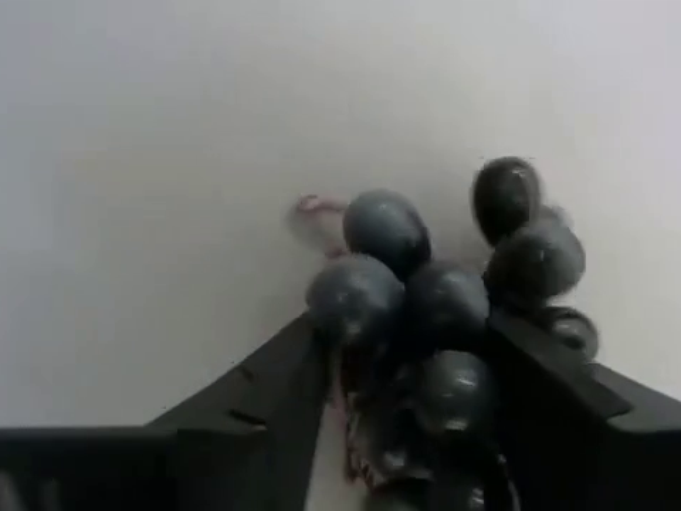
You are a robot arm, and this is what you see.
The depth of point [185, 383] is twelve centimetres.
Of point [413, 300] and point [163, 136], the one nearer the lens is point [413, 300].
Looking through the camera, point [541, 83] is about fourteen centimetres away.
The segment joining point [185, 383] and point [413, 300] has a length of seven centimetres.
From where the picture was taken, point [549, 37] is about fourteen centimetres away.
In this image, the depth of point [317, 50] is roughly thirteen centimetres.
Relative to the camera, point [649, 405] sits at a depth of six centimetres.
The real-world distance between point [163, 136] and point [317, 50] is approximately five centimetres.
